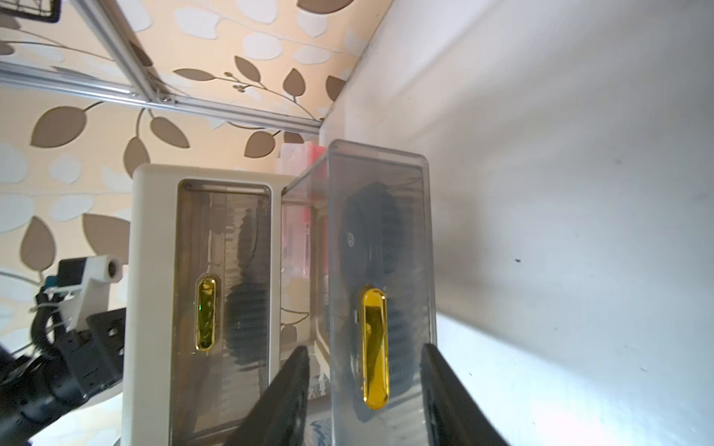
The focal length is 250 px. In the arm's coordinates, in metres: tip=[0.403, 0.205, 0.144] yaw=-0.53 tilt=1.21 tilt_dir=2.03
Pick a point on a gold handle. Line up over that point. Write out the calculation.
Gold handle: pixel (375, 348)
Going straight down, the gripper lands at: (565, 319)
Error right in the picture ≈ -0.019 m
Error up in the picture ≈ -0.004 m
Picture right, in the arm's axes = (cos(yaw), sin(yaw)) = (cos(-0.53), sin(-0.53)) = (0.863, -0.506)
Picture up, in the arm's axes = (-sin(yaw), cos(yaw)) = (0.506, 0.863)
Move = error right × picture right + error up × picture up = -0.019 × (0.863, -0.506) + (-0.004) × (0.506, 0.863) = (-0.018, 0.006) m
Goal = tip + move = (0.403, 0.205) + (-0.018, 0.006) = (0.385, 0.211) m
Distance to move = √((-0.018)² + 0.006²) = 0.019 m
Lined up already (within 0.02 m)? 0.019 < 0.02, so yes
